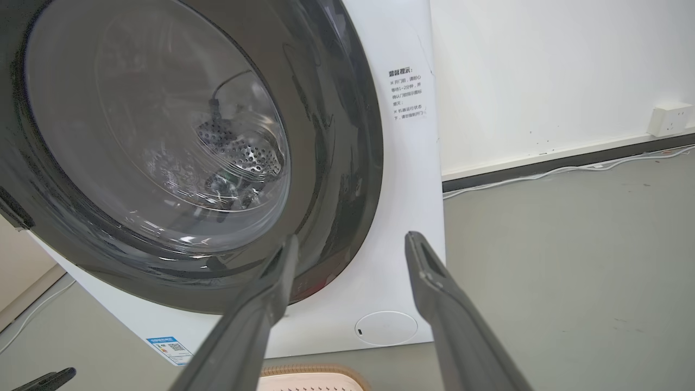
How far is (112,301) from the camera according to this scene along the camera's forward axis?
44.3cm

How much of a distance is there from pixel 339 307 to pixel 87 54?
452 millimetres

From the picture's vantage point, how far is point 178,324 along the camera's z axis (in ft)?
1.542

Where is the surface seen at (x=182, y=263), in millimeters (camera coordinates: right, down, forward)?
(-234, 97, 374)

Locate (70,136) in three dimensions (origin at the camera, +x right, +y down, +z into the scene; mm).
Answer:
(-337, -73, 307)

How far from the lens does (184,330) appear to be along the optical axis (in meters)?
0.479

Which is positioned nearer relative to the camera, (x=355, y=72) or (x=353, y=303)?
(x=355, y=72)

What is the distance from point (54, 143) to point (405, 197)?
43.3 centimetres

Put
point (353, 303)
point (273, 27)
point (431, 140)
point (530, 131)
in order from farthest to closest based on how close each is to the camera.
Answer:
point (530, 131), point (353, 303), point (431, 140), point (273, 27)

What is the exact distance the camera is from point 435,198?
32.2cm

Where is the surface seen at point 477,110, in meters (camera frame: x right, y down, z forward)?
(0.323, -0.211, 0.647)

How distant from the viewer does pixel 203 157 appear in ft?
1.099

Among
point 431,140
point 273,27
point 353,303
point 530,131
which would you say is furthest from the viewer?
point 530,131

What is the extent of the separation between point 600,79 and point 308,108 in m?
0.767

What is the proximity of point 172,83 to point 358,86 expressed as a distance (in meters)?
0.211

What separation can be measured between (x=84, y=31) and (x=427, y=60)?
0.327 meters

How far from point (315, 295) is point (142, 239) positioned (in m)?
0.264

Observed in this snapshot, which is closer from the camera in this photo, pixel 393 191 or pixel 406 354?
pixel 393 191

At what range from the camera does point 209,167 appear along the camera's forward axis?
13.45 inches

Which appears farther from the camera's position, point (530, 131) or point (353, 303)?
point (530, 131)

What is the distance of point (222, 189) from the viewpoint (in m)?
0.355

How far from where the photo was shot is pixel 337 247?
12.48 inches

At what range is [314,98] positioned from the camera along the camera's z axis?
233 millimetres
